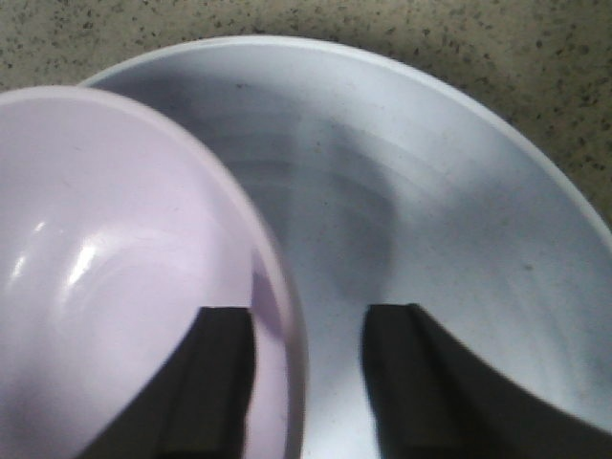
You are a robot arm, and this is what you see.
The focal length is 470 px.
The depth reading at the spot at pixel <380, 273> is 0.146 metres.
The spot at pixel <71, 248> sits 0.156 metres from the camera.
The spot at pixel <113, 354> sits 0.152 metres from the camera.
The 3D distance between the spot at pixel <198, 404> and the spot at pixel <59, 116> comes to 0.083 metres.
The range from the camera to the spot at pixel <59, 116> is 0.120 metres.
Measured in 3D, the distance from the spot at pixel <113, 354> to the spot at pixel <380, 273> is 0.088 metres.
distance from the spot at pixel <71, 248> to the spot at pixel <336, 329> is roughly 0.090 metres
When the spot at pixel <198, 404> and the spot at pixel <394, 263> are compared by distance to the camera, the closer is the spot at pixel <198, 404>.
